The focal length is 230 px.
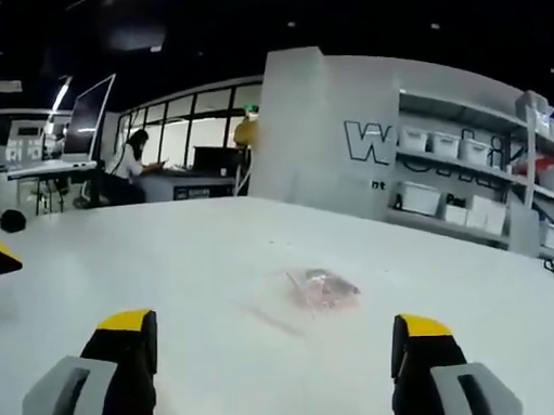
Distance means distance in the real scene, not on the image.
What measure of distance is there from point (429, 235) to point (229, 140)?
3.714m

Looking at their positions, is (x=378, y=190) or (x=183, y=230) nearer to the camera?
(x=183, y=230)

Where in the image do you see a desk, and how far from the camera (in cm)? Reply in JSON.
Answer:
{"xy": [158, 189], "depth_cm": 218.0}

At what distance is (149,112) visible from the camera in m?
4.761

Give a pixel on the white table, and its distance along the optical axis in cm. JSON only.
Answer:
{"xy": [234, 256], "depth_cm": 37.9}

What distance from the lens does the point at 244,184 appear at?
9.684ft

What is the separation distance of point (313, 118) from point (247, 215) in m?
2.255

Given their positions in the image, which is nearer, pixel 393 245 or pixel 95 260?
pixel 95 260

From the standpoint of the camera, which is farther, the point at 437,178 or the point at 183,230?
the point at 437,178

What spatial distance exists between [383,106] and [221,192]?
7.330 feet

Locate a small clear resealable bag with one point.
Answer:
[321, 288]

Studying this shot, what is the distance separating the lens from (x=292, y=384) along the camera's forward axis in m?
0.134

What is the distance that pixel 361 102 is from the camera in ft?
8.115

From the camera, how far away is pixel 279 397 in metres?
0.120

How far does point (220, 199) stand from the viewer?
998 mm

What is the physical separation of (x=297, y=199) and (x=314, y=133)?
2.771 feet

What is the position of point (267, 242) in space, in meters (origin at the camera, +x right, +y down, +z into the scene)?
(-0.020, 0.073, 0.481)

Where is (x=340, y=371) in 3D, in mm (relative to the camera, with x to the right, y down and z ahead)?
(55, 135, 149)

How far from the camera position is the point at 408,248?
0.560 m

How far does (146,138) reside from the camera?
2.329 metres
